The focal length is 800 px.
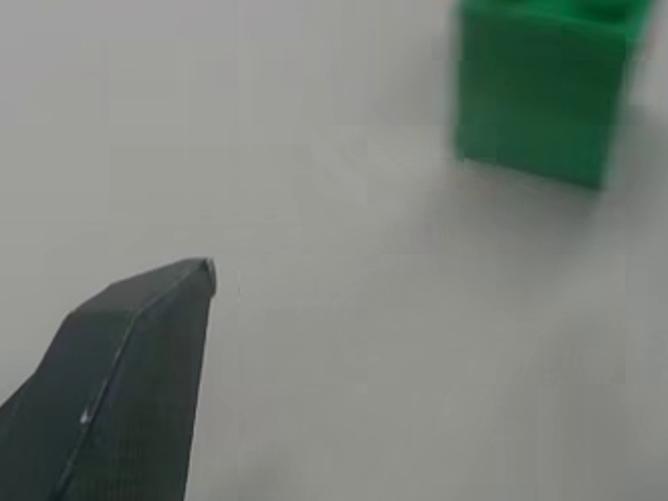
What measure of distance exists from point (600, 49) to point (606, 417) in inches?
2.44

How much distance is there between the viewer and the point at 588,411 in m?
0.108

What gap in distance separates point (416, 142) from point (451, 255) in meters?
0.030

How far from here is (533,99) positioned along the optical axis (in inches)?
5.58

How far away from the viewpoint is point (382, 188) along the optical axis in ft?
0.493

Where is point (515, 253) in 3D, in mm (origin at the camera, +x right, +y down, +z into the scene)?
(31, 0, 136)

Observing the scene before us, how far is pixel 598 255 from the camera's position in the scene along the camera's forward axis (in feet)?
0.437

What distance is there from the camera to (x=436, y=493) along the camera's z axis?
4.18 inches

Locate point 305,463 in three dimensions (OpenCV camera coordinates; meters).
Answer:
(-0.004, 0.029, 0.108)

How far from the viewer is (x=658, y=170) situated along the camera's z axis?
0.145 meters

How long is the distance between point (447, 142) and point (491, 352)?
51 millimetres

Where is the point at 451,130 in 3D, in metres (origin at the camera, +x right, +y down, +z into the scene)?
(0.023, -0.024, 0.158)

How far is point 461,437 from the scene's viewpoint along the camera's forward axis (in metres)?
0.111

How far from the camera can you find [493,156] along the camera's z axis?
0.501ft

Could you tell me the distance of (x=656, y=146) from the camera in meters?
0.149
